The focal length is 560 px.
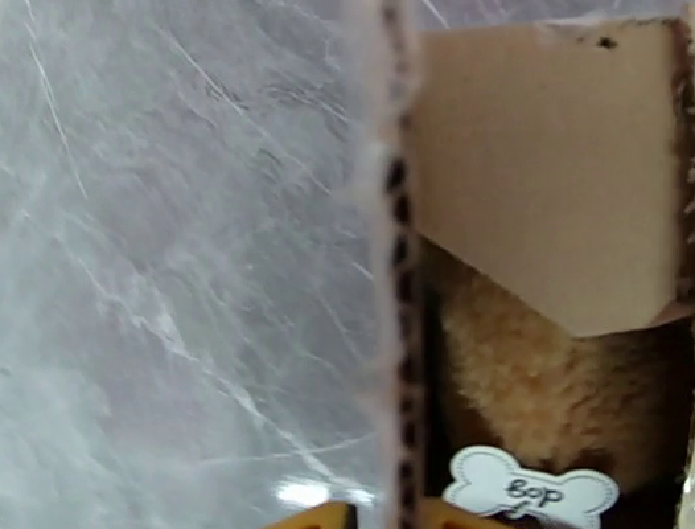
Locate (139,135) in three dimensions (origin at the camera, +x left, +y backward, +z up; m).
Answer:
(0.117, -0.288, 0.070)

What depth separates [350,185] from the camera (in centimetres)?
27.4

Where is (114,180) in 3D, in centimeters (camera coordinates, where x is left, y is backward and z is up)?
(13.3, -29.2, 4.6)

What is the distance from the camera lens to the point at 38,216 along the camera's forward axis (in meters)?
0.302

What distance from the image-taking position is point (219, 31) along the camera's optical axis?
0.278 metres

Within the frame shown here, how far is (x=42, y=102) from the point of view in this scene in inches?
11.70

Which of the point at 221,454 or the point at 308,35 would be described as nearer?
the point at 308,35

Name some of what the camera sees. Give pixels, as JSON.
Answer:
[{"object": "white bone-shaped tag", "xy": [530, 491]}, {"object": "tan plush toy", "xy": [543, 385]}]

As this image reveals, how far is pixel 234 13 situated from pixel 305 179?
102 mm

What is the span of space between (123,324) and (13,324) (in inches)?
3.64

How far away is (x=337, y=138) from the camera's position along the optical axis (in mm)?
274

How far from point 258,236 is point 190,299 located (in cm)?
5.1

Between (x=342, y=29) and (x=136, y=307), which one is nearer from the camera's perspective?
(x=342, y=29)

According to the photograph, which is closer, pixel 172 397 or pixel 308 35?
pixel 308 35

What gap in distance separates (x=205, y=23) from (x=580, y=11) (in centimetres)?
20.3

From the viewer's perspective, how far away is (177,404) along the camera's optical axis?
0.972 feet

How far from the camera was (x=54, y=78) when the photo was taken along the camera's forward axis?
29.5cm

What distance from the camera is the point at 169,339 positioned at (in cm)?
29.4
